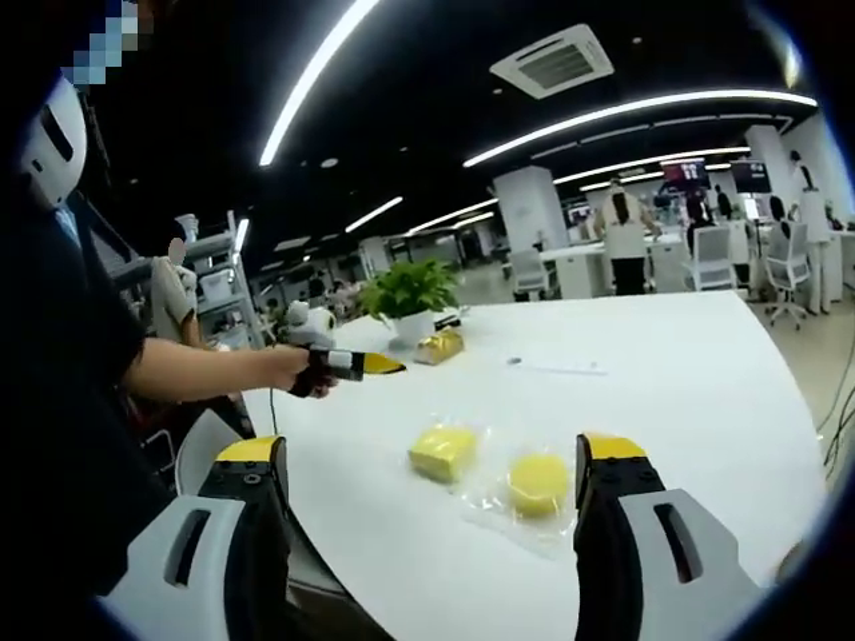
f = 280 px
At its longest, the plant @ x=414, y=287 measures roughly 349 millimeters.
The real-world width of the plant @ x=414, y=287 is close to 183 millimeters.
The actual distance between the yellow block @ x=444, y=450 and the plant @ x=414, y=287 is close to 656 millimeters.
